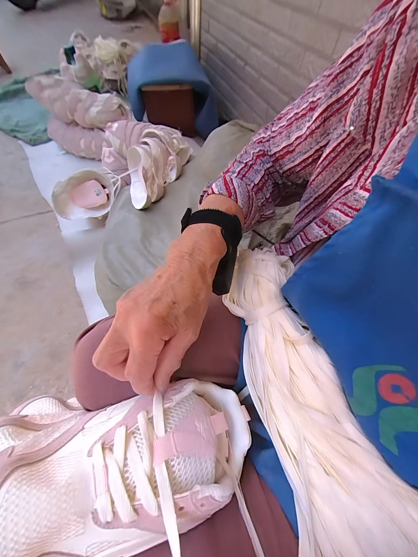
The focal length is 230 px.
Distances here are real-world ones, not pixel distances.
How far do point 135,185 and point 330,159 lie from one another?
742 millimetres

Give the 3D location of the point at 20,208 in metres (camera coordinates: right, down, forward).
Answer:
(-0.851, -0.316, 1.021)

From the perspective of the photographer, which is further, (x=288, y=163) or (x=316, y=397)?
(x=288, y=163)

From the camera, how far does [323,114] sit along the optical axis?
20.3 cm

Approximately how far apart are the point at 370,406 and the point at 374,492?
70 mm

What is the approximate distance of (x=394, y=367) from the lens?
0.19 m

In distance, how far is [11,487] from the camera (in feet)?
0.45

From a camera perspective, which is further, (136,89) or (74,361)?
(136,89)

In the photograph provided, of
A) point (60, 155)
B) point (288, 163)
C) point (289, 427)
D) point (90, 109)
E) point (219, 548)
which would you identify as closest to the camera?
point (219, 548)

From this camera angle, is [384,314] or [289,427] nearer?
[384,314]

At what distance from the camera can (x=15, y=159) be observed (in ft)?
3.94

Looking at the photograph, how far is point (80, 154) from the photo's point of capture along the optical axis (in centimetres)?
123.3

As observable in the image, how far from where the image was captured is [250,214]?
0.858 feet

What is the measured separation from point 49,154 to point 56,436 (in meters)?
1.54

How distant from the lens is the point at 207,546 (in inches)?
6.74

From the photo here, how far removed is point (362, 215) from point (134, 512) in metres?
0.26

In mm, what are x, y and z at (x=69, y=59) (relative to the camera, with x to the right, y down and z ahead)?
(-746, -1171, 1214)

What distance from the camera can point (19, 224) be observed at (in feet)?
3.17

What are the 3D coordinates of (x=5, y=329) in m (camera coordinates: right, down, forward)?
(-0.640, 0.160, 0.713)

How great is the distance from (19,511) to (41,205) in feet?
3.92

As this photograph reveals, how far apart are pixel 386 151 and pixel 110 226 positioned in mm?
649

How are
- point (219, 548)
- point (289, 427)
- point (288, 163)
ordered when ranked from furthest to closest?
point (288, 163) → point (289, 427) → point (219, 548)

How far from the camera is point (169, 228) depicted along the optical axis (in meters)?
0.65
